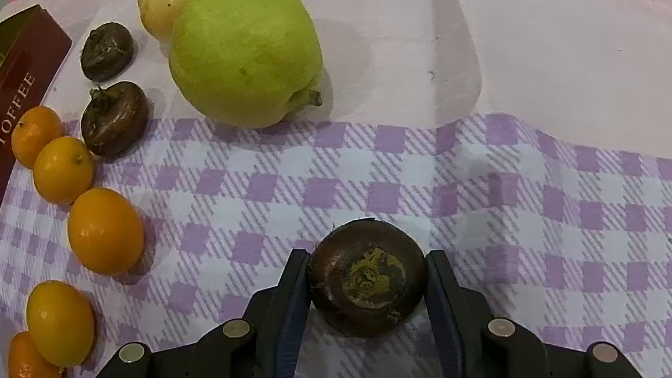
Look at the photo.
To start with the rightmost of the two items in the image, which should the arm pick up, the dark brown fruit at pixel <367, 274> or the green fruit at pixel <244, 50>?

the dark brown fruit

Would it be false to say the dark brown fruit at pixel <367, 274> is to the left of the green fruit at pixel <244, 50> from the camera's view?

yes

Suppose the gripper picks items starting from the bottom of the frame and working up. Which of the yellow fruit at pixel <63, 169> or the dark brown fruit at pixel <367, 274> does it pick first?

the dark brown fruit

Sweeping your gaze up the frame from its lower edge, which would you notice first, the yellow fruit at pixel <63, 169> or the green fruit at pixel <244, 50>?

the yellow fruit

